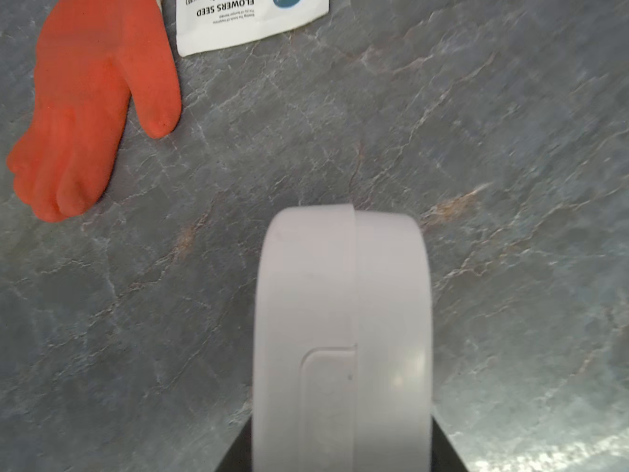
direct distance the small white plastic alarm at <341, 352>–the spot at pixel <3, 200> (cm): 32.4
closer one (the spot at pixel <3, 200>, the small white plastic alarm at <341, 352>): small white plastic alarm at <341, 352>
the spot at pixel <134, 264> to the spot at pixel <623, 133> straight line (cm): 29.2
spatial distance the spot at pixel <601, 392> to the spot at pixel <75, 23> (cm): 38.7
the spot at pixel <134, 264> observed depth (cm): 22.2
